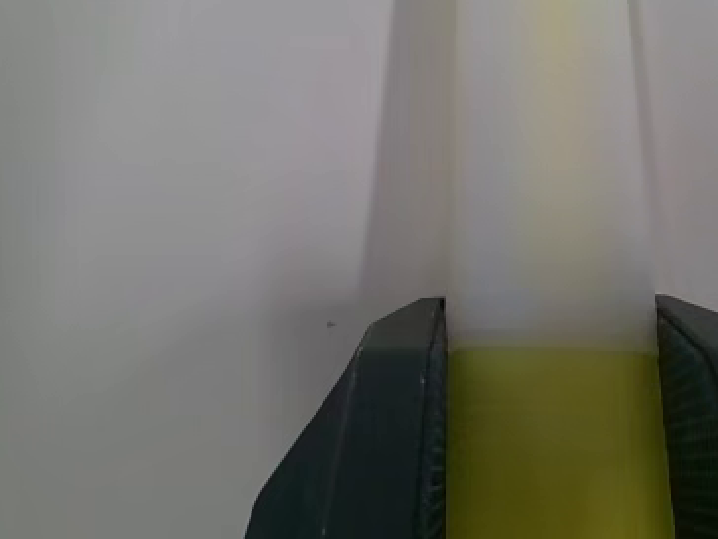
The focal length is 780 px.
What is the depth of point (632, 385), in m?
0.086
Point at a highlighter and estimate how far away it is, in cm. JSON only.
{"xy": [537, 178], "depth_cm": 9.7}
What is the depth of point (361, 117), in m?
0.118
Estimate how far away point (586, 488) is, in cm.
8.2
